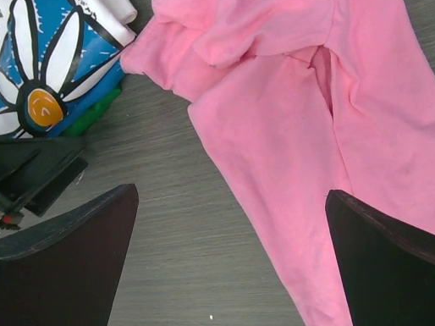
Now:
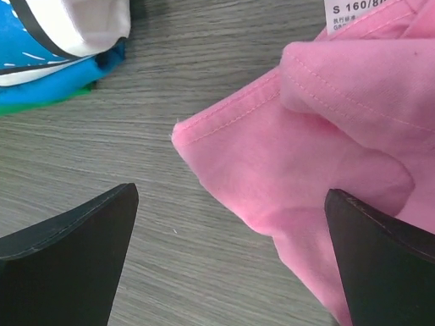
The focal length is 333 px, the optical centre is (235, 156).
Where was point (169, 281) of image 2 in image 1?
[128, 145]
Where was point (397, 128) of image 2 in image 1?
[192, 15]
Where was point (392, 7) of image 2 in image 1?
out of view
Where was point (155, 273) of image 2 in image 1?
[120, 146]
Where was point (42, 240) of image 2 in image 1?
on the gripper
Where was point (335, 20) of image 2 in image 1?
out of view
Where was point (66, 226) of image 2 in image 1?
on the gripper
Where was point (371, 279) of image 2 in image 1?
on the gripper
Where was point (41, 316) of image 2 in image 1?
on the gripper
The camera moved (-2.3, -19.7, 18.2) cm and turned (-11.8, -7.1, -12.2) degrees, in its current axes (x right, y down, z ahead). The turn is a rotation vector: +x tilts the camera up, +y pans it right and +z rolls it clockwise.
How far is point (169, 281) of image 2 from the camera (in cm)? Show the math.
Match in image 1: (128, 145)
Lens distortion: small
Corrected for the turn = (128, 145) rotated by (11.8, 7.1, 12.2) degrees = (181, 58)
Shift in y = 58 - 281 = -223 px
Pixels from centre = 58 - 156 = -98 px
Depth = (focal length × move down - pixels from centre × move ahead) / shift = (333 × (-19.7) - (-98) × 18.2) / (-223) = (-6560.1 - (-1783.6)) / (-223) = -4776.5 / (-223) = 21.4 cm
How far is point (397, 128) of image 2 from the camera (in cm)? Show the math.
Match in image 1: (192, 15)
Lens distortion: small
Corrected for the turn = (192, 15) rotated by (11.8, 7.1, 12.2) degrees = (273, -76)
Shift in y = -76 - 128 = -204 px
Pixels from centre = -76 - 156 = -232 px
Depth = (focal length × move down - pixels from centre × move ahead) / shift = (333 × (-19.7) - (-232) × 18.2) / (-204) = (-6560.1 - (-4222.4)) / (-204) = -2337.7 / (-204) = 11.5 cm
